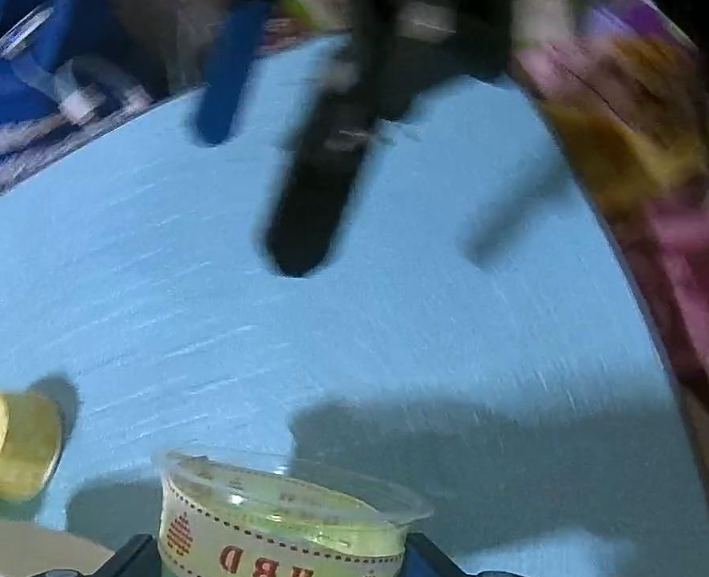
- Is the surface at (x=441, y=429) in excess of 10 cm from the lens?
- Yes
